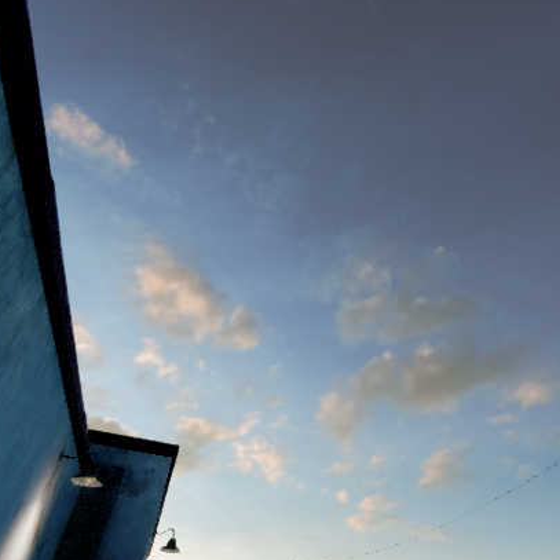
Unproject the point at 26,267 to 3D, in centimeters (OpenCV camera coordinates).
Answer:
(-220, -14, 413)

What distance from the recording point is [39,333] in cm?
489

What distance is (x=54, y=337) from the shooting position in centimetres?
537

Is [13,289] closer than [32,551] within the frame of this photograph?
Yes

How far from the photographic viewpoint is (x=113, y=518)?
960cm

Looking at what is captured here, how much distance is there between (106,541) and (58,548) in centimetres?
83

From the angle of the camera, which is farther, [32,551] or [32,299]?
[32,551]

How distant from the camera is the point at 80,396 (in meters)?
7.05

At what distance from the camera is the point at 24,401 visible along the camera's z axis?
5055 millimetres

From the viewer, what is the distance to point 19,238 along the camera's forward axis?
3840 millimetres

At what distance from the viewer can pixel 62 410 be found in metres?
6.64

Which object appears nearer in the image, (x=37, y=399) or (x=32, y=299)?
(x=32, y=299)

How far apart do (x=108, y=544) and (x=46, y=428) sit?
15.0 ft

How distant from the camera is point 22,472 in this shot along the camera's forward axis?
5728 mm

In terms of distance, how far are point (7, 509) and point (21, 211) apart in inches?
152

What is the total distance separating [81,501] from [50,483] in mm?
2930

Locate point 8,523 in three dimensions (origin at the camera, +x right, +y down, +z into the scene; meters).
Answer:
(-3.19, 2.88, 5.80)

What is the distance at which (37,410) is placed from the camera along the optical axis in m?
5.59

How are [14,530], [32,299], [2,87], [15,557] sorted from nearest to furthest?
1. [2,87]
2. [32,299]
3. [14,530]
4. [15,557]

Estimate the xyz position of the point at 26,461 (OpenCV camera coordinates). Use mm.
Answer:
(-2991, 2144, 5754)

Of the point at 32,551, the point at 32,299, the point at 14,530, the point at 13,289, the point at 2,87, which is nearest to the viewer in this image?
the point at 2,87

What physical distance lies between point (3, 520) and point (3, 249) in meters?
3.70

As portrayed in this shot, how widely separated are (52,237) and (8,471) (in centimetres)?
280
